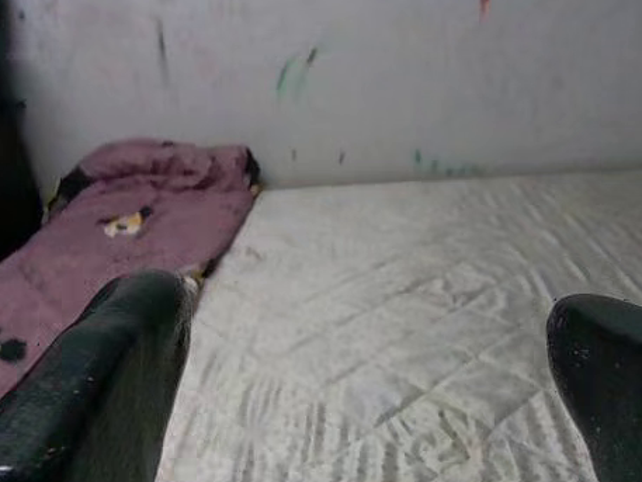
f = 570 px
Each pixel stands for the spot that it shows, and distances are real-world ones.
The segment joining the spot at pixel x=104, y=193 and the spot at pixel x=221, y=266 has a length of 0.452m.
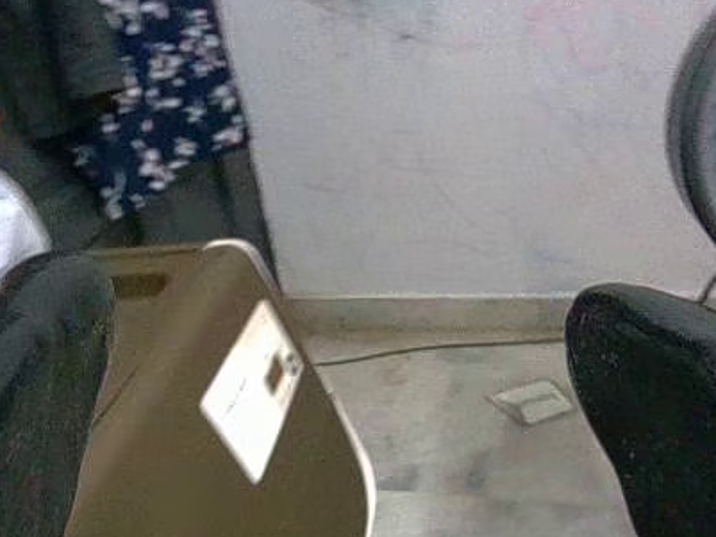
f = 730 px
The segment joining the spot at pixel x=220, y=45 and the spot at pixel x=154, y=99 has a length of 0.165m.
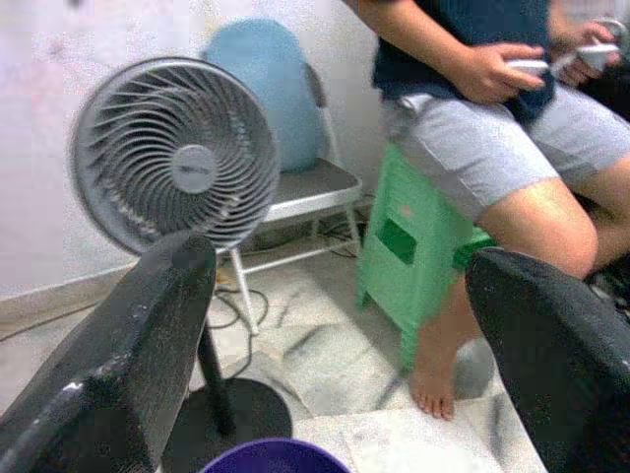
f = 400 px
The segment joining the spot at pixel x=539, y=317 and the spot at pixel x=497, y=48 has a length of 0.742m.
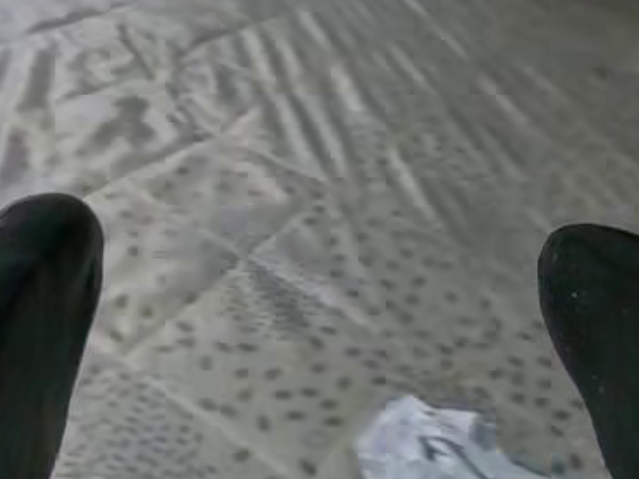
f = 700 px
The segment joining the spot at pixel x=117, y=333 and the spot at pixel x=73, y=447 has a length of 0.061m.
